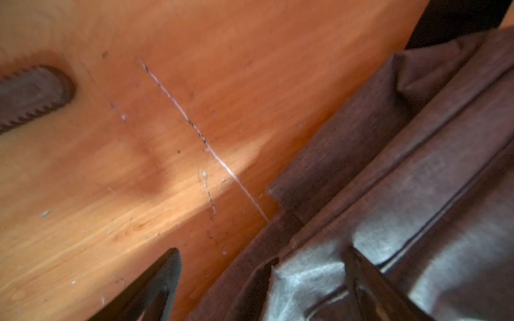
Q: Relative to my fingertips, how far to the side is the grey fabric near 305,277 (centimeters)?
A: right 2.8 cm
